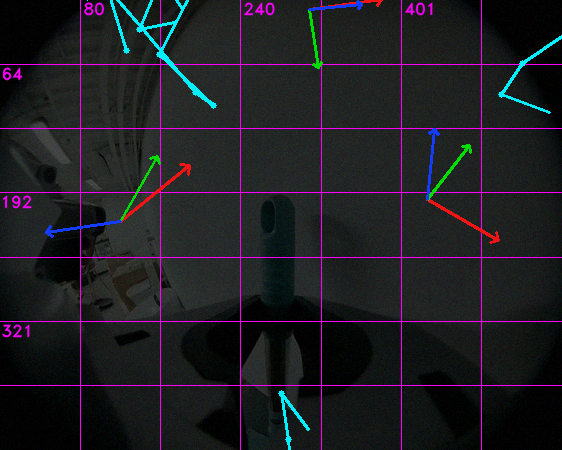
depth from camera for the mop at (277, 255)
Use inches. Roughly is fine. About 3 inches.
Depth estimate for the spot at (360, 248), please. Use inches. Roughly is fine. It's roughly 3 inches from the lens.
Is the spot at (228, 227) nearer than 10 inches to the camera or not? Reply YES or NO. YES
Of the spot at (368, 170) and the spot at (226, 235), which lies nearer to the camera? The spot at (368, 170) is nearer.
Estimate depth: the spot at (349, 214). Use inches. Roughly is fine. Somewhere near 3 inches.
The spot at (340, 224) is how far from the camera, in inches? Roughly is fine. The spot at (340, 224) sits about 3 inches away.
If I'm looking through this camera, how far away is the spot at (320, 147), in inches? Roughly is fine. The camera is 3 inches from the spot at (320, 147).
